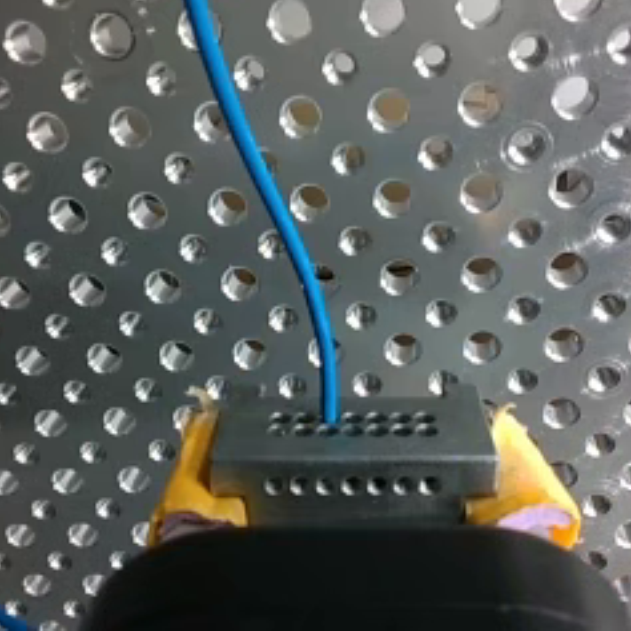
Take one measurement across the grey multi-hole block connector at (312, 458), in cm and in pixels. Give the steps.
Actual size ≈ 3.9 cm
Opposite edges: (210, 461), (493, 454)
Size in the image = √((493 - 210)² + (461 - 454)²) = 283 px
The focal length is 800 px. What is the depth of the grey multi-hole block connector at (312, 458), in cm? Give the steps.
Distance from the camera = focal length × actual size / size in the image = 800 × 3.9 / 283 = 11.0 cm
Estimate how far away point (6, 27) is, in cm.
17.9
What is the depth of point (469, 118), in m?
0.18
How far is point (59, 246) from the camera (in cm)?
20.2
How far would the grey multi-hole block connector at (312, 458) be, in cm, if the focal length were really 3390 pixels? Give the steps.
Distance from the camera = focal length × actual size / size in the image = 3390 × 3.9 / 283 = 46.7 cm
